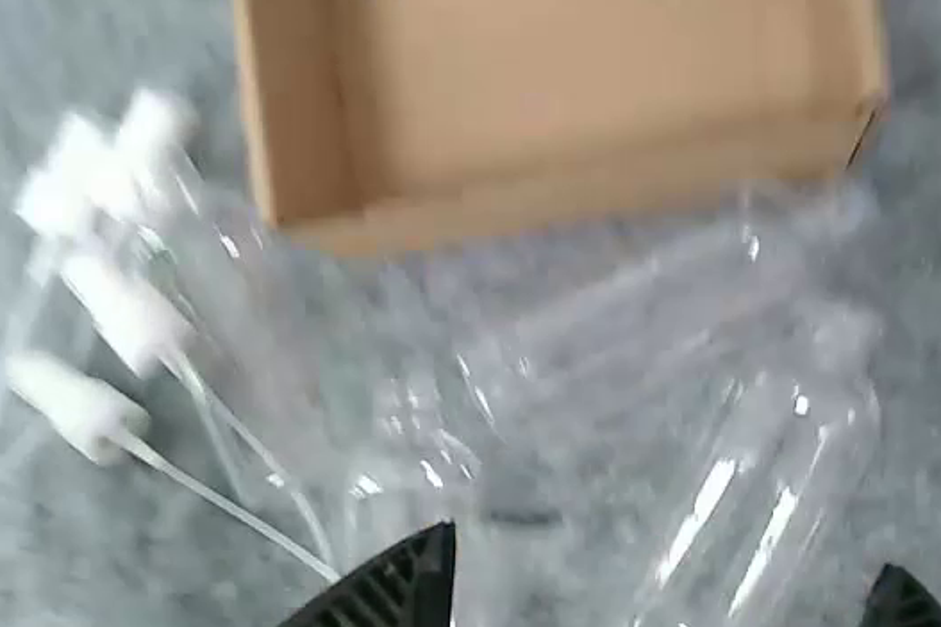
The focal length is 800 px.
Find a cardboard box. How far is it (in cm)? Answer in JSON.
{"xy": [572, 183], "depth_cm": 22.2}
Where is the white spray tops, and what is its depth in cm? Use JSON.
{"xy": [99, 156], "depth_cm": 28.5}
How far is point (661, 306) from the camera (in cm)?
23.7
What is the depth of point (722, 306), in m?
0.230
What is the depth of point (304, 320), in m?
0.275
